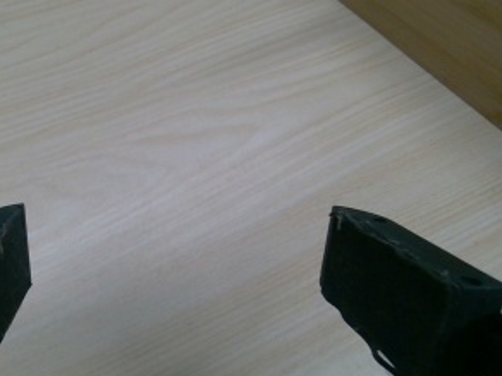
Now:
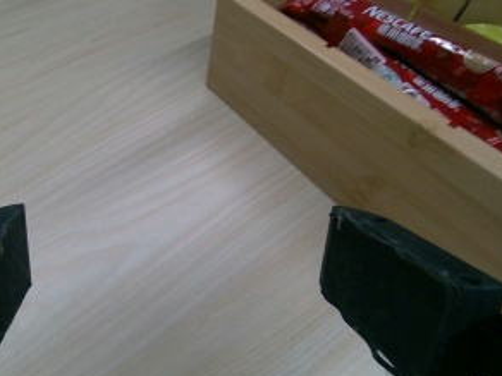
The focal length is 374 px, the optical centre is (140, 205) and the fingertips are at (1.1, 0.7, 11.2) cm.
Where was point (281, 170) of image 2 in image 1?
[416, 78]
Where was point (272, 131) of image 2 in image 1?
[410, 37]
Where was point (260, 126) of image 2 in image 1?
[395, 33]
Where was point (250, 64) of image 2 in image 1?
out of view
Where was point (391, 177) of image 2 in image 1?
out of view
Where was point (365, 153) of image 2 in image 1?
out of view
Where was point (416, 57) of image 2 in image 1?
out of view
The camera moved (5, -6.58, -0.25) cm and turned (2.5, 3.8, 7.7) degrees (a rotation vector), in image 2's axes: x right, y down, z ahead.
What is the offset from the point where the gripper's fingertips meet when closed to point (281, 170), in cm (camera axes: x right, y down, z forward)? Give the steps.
In image 1: (416, 78)
Lens distortion: small
Corrected for the turn = (416, 78) rotated by (-2.5, -3.8, -7.7) degrees = (359, 69)
Parallax in y = 69 − 170 = -101 px
Pixels from centre = 69 − 205 = -136 px
Depth = (focal length × move down − pixels from centre × move ahead) ÷ parallax = (374 × (-6.58) − (-136) × (-0.25)) ÷ (-101) = (-2460.92 − 34) ÷ (-101) = -2494.92 ÷ (-101) = 24.7 cm
Right of the camera = (x − centre x) × depth ÷ focal length = (281 − 140) × 24.7 ÷ 374 = 9.3 cm
Down from the camera = (y − centre y) × depth ÷ focal length = (170 − 205) × 24.7 ÷ 374 = -2.3 cm
From the fingertips = (right, down, depth) − fingertips = (9.3, -2.3, 24.7) − (1.1, 0.7, 11.2) = (8.2, -3.0, 13.5) cm
Between the fingers? no
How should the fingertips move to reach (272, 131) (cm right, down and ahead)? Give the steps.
In image 1: (410, 37)
Lens distortion: small
Corrected for the turn = (410, 37) rotated by (-2.5, -3.8, -7.7) degrees = (347, 32)
Parallax in y = 32 − 131 = -99 px
Pixels from centre = 32 − 205 = -173 px
Depth = (focal length × move down − pixels from centre × move ahead) ÷ parallax = (374 × (-6.58) − (-173) × (-0.25)) ÷ (-99) = (-2460.92 − 43.25) ÷ (-99) = -2504.17 ÷ (-99) = 25.3 cm
Right of the camera = (x − centre x) × depth ÷ focal length = (272 − 140) × 25.3 ÷ 374 = 8.9 cm
Down from the camera = (y − centre y) × depth ÷ focal length = (131 − 205) × 25.3 ÷ 374 = -5.0 cm
From the fingertips = (right, down, depth) − fingertips = (8.9, -5.0, 25.3) − (1.1, 0.7, 11.2) = (7.8, -5.7, 14.1) cm
Between the fingers? no
